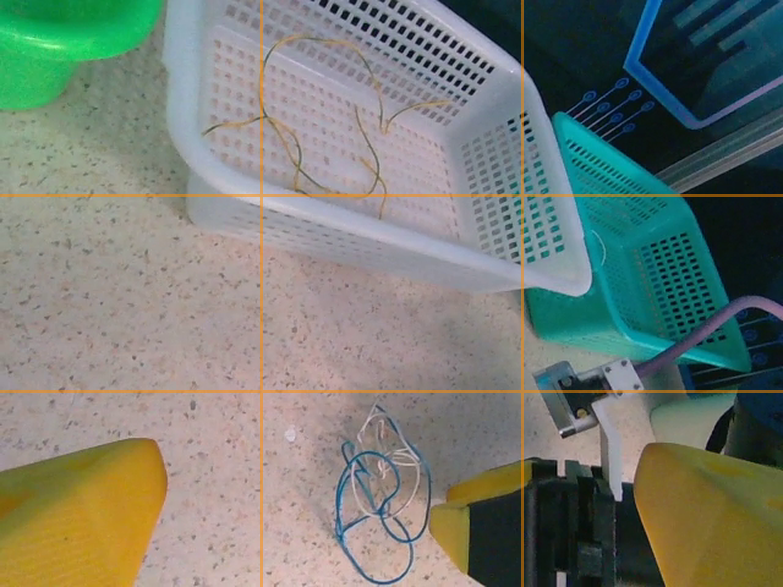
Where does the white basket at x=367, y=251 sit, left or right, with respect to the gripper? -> Left.
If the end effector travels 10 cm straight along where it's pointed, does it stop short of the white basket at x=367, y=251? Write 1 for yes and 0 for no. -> 1
